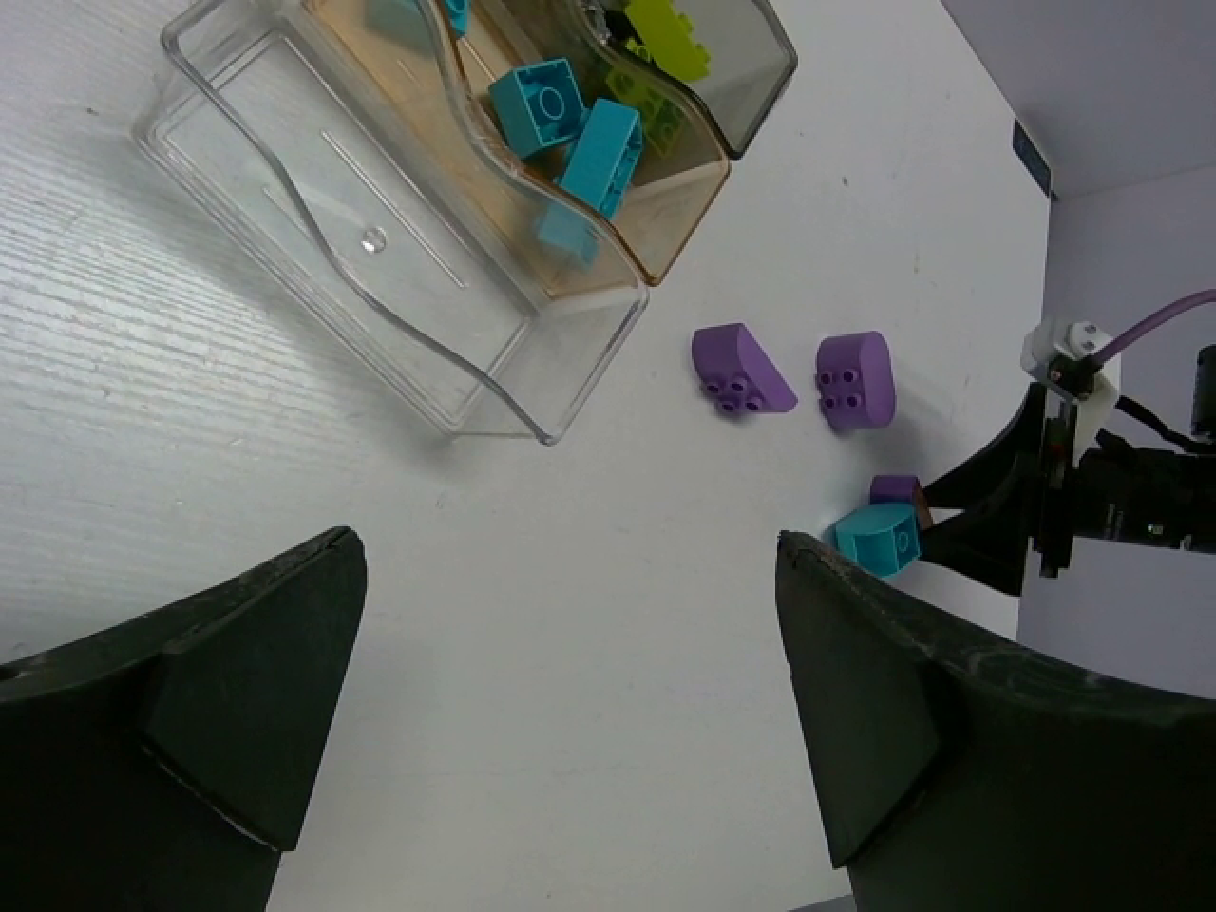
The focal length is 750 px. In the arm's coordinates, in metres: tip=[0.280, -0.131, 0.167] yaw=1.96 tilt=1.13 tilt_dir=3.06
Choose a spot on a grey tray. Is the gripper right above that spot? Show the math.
Grey tray: at (770, 76)
Where the gripper would land: (276, 527)
Offset right in the picture ≈ 0.203 m
Offset up in the picture ≈ 0.216 m
Picture right, in the arm's axes = (cos(yaw), sin(yaw)) = (cos(1.96), sin(1.96)) = (-0.379, 0.925)
Picture up, in the arm's axes = (-sin(yaw), cos(yaw)) = (-0.925, -0.379)
Move = offset right × picture right + offset up × picture up = 0.203 × (-0.379, 0.925) + 0.216 × (-0.925, -0.379) = (-0.277, 0.106) m
Goal = tip + move = (0.280, -0.131) + (-0.277, 0.106) = (0.003, -0.025) m
Distance to move = √((-0.277)² + 0.106²) = 0.297 m
Lined up (within 0.02 m)? 0.297 ≥ 0.02, so no
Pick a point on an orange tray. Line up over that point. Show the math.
Orange tray: at (686, 208)
Where the gripper would land: (276, 527)
Offset right in the picture ≈ 0.148 m
Offset up in the picture ≈ 0.137 m
Picture right, in the arm's axes = (cos(yaw), sin(yaw)) = (cos(1.96), sin(1.96)) = (-0.379, 0.925)
Picture up, in the arm's axes = (-sin(yaw), cos(yaw)) = (-0.925, -0.379)
Move = offset right × picture right + offset up × picture up = 0.148 × (-0.379, 0.925) + 0.137 × (-0.925, -0.379) = (-0.183, 0.085) m
Goal = tip + move = (0.280, -0.131) + (-0.183, 0.085) = (0.097, -0.046) m
Distance to move = √((-0.183)² + 0.085²) = 0.202 m
Lined up already (within 0.02 m)? 0.202 ≥ 0.02, so no
